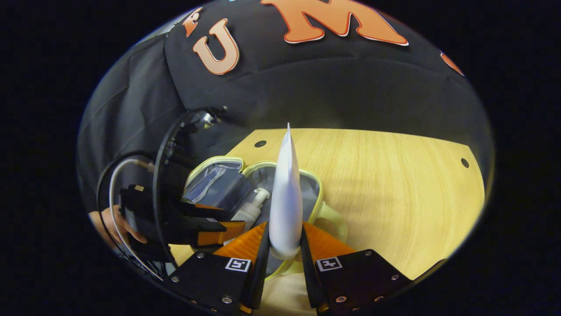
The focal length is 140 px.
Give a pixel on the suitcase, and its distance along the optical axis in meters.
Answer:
(315, 184), 0.281 meters

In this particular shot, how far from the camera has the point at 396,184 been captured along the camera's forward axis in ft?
0.862

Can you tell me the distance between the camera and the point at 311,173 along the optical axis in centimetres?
28.6

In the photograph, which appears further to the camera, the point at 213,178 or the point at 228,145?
the point at 228,145

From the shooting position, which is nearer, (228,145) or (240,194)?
(240,194)

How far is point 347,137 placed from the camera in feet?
1.547

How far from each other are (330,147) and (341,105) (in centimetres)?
17.2

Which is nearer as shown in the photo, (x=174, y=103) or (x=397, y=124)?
(x=397, y=124)

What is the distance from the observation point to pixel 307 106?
481 mm

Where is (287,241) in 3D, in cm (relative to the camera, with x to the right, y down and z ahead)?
(0.5, 7.7, 10.4)

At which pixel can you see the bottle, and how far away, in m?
(252, 208), 0.274 m

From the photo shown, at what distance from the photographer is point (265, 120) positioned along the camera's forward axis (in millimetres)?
616

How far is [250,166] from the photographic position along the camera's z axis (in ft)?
1.132

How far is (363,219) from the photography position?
237mm

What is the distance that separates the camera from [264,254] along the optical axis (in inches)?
3.30

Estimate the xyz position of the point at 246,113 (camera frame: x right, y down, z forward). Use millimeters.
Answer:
(-170, -258, 619)

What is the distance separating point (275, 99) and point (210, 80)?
0.356m

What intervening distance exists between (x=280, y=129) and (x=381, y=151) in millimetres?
441

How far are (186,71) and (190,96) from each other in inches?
7.50
